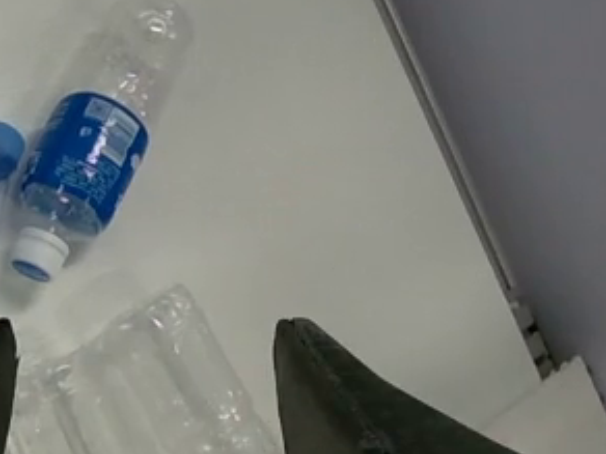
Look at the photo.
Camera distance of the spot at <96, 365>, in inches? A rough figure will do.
roughly 20 inches
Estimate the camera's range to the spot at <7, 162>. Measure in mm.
roughly 463 millimetres
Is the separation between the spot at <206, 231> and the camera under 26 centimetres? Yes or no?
no
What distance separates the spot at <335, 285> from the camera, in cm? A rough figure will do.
roughly 65 centimetres
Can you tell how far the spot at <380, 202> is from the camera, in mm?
roughly 714 millimetres
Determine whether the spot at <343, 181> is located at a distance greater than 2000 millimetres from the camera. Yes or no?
no
